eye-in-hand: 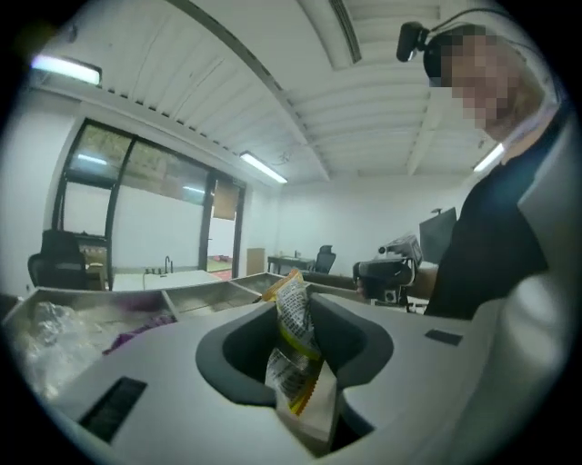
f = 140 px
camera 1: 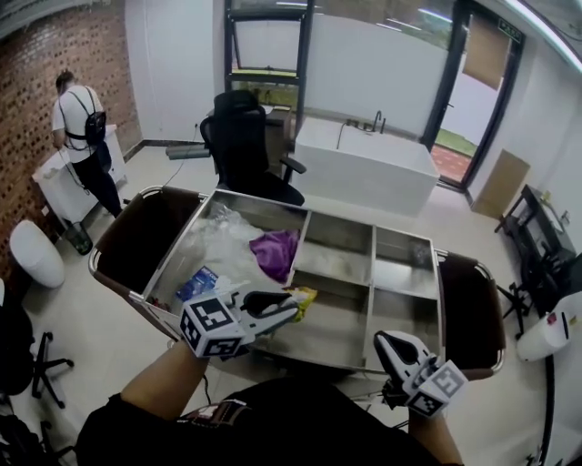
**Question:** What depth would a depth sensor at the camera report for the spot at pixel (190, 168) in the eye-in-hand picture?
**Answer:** 2.05 m.

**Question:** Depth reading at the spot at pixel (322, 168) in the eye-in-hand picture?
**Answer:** 2.54 m.

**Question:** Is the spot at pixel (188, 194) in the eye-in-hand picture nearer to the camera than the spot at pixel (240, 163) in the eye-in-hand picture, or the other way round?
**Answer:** The spot at pixel (188, 194) in the eye-in-hand picture.

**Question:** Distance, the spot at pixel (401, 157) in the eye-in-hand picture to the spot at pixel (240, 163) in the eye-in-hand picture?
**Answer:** 3.15 m.

